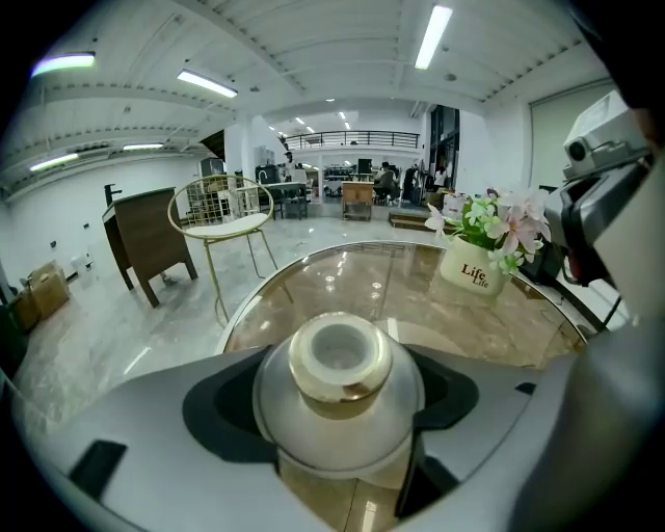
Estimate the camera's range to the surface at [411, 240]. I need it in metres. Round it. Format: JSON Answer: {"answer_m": 2.09}
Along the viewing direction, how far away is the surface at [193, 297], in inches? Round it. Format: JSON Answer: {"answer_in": 35}
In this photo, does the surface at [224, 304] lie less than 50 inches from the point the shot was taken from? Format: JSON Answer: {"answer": true}
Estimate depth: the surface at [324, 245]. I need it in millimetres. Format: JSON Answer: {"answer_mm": 1816}
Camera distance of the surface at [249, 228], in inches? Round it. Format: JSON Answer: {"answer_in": 25}
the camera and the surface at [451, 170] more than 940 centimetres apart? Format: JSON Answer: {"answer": false}
